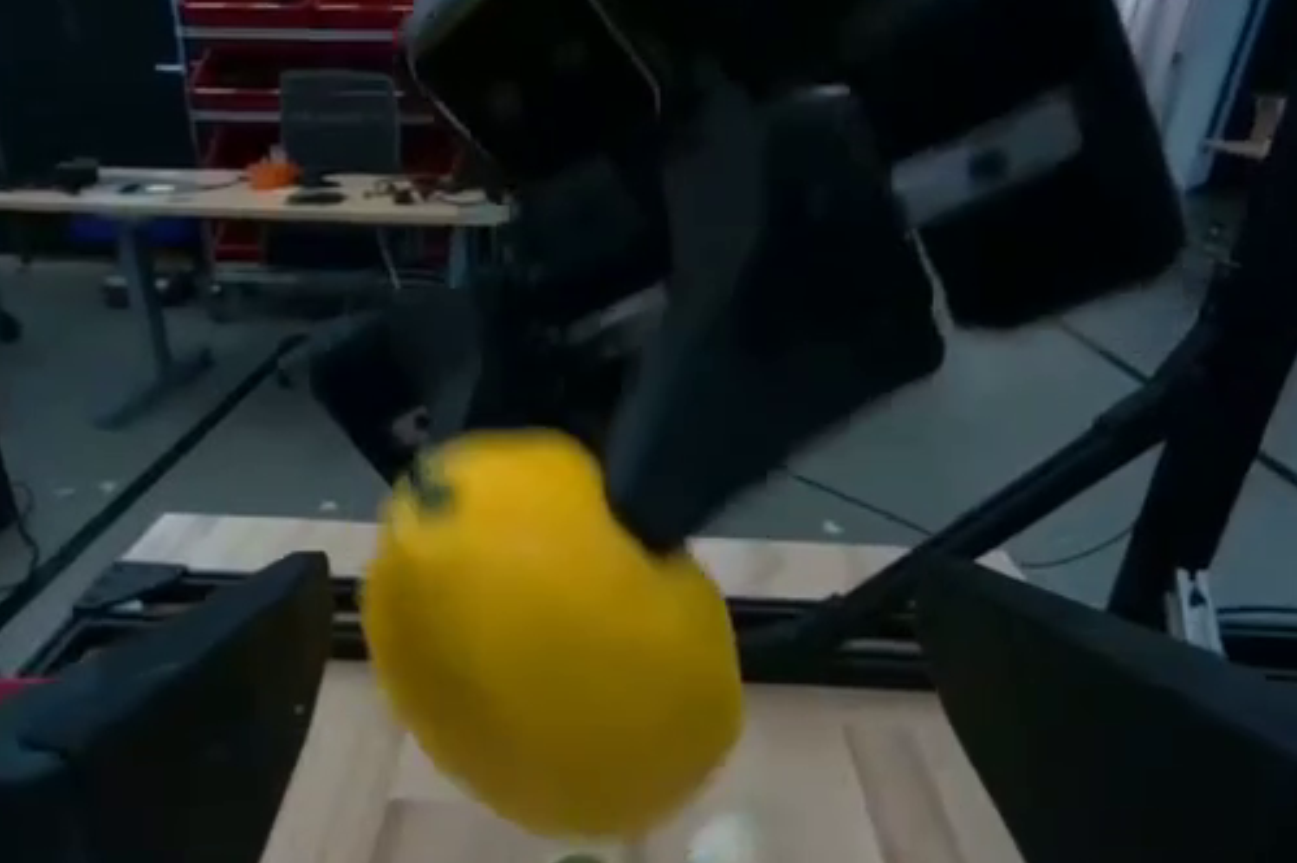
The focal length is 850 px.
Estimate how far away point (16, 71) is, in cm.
377.0
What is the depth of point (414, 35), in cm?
17.2
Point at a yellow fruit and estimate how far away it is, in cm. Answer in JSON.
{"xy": [549, 635], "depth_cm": 10.2}
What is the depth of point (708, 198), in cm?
14.1
